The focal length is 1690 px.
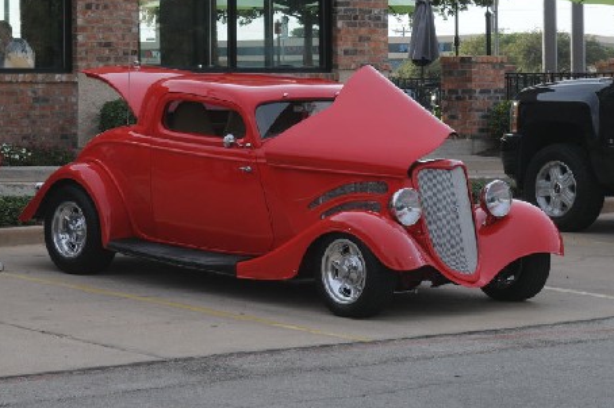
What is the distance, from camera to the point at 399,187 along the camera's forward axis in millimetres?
11075

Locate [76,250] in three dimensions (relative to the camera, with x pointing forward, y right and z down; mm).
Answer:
(13028, -1780, 360)

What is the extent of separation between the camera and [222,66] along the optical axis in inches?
907

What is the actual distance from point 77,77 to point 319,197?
10.9 m

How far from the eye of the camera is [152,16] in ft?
74.1

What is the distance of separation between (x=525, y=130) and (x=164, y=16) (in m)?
7.05

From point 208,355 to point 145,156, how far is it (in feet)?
10.7

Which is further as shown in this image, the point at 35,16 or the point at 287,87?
the point at 35,16

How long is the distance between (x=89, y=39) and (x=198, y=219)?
32.9ft

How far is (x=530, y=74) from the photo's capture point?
25514 millimetres

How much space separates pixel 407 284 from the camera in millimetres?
11268

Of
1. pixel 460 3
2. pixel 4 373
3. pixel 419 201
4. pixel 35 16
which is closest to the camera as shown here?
pixel 4 373

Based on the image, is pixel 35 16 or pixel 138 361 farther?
pixel 35 16

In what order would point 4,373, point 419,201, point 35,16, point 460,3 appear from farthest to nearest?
point 460,3, point 35,16, point 419,201, point 4,373

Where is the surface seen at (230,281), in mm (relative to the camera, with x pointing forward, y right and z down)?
(12883, -583, 593)

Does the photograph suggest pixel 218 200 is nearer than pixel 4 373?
No

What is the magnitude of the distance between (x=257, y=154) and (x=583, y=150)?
5.75 metres

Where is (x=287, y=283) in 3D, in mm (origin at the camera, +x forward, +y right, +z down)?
(12731, -148, 596)

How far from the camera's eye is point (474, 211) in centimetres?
1167

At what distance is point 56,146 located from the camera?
71.9 feet

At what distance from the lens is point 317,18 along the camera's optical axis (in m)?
23.6

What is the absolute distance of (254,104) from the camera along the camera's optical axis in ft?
39.5

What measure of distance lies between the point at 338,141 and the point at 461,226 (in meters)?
1.02
